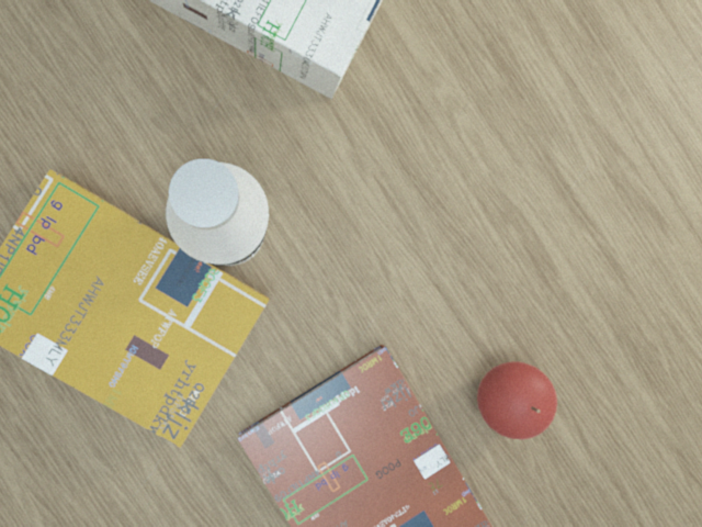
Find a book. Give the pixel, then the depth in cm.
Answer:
[112,309], 44.5 cm

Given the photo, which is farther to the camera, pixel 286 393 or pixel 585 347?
pixel 585 347

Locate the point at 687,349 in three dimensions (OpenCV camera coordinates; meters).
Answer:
(0.295, 0.076, 0.550)

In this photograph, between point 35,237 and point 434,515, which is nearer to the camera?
point 35,237

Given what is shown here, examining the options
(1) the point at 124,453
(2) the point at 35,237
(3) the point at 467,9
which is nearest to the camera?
(2) the point at 35,237

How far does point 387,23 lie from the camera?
51.1 centimetres

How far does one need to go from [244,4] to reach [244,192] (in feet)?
0.615

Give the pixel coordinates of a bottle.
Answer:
[213,206]

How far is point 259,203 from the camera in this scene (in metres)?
0.342

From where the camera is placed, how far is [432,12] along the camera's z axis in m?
0.518

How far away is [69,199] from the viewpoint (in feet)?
1.447

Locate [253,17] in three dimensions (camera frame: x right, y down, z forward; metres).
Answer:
(-0.071, -0.179, 0.435)

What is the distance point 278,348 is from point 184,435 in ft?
0.325

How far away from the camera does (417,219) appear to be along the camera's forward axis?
51.4 cm

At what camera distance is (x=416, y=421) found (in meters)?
0.495

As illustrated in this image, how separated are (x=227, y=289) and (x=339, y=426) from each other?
0.467 feet

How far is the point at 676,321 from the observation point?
1.800 feet

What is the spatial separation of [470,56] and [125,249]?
1.073 ft

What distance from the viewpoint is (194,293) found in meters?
0.455
